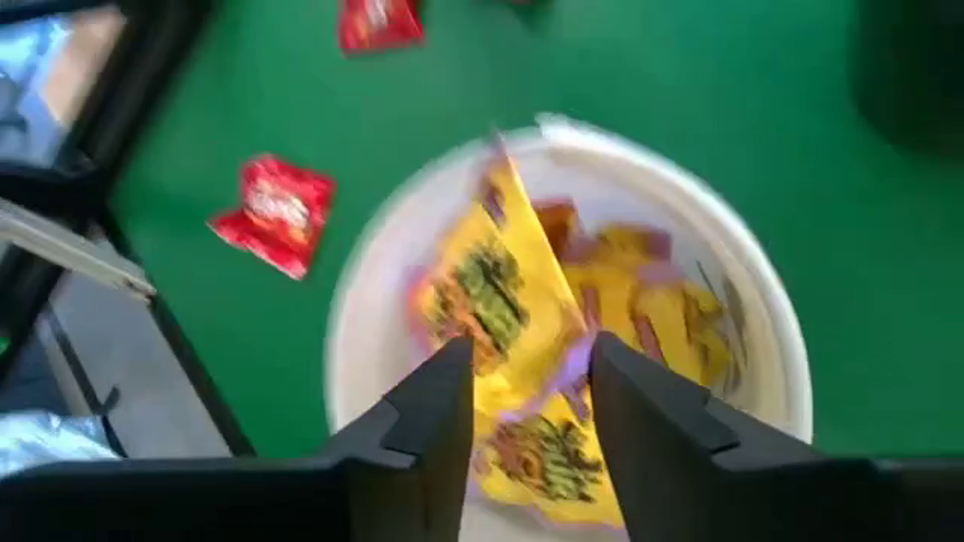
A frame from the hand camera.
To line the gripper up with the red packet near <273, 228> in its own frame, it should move 6.4 in left and 1.3 in down.
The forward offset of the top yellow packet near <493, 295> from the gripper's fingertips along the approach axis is 1.2 in.
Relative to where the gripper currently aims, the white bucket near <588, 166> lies 0.7 in right and 1.3 in up.
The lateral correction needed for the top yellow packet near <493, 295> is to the left.
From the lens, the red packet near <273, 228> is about 13.2 in away.
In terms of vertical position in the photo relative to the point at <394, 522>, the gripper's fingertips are further up.
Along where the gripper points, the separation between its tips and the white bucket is 2.2 in.
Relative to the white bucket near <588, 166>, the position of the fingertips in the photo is lower.
